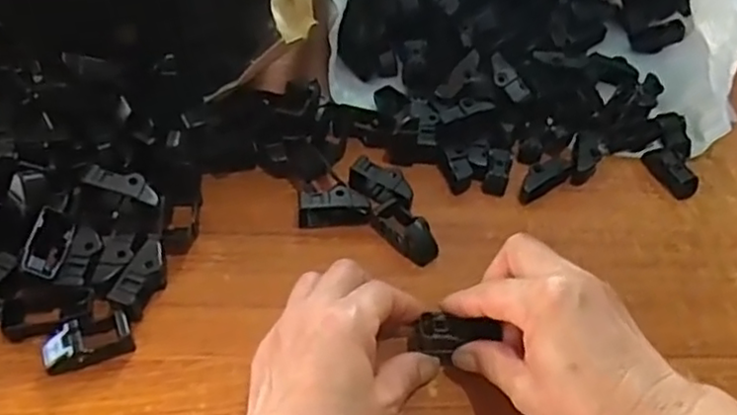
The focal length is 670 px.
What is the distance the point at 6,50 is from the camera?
20.92 inches

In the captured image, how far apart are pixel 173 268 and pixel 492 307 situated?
0.685 ft

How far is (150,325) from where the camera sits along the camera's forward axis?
1.340 ft

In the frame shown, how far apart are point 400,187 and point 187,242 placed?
0.151 metres

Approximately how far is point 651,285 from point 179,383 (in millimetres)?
313

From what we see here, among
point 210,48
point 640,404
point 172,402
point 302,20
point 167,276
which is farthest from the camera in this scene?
point 210,48

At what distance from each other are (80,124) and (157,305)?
140 millimetres

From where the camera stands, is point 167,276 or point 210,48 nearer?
point 167,276

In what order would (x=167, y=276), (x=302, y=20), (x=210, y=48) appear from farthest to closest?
1. (x=210, y=48)
2. (x=302, y=20)
3. (x=167, y=276)

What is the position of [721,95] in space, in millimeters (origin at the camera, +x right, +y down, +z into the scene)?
(265, -84, 502)

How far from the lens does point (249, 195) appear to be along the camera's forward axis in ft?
1.578

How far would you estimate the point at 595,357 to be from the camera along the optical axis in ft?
1.021

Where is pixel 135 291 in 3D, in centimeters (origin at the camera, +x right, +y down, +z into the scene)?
(-14.0, 5.1, 40.2)

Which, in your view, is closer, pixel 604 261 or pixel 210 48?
pixel 604 261

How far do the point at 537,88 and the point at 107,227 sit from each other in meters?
0.332

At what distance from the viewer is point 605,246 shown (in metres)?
0.478

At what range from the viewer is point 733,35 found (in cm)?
48.1

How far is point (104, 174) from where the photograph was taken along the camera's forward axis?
42.8cm

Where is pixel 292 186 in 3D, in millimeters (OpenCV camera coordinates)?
(-55, -15, 487)

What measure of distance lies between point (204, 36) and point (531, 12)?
286mm

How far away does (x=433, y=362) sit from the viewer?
1.287 ft

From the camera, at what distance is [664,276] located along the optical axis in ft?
1.500
